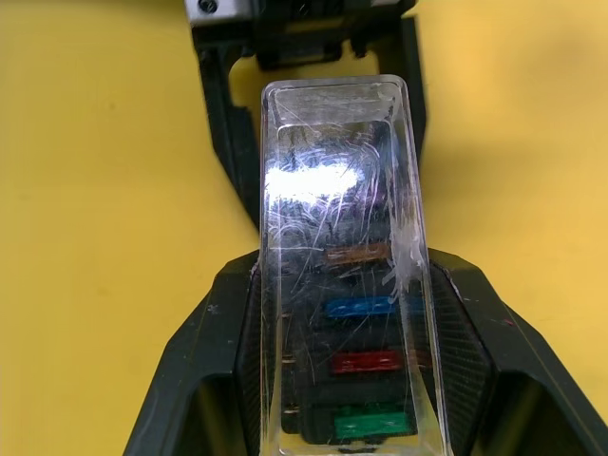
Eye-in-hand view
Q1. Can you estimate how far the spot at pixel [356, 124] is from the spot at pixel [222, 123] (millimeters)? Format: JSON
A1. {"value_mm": 52}

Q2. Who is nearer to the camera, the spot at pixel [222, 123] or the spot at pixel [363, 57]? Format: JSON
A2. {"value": "spot at pixel [222, 123]"}

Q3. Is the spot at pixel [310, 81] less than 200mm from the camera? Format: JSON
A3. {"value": true}

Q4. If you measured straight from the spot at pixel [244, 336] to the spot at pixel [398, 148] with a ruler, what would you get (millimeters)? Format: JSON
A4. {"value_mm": 59}

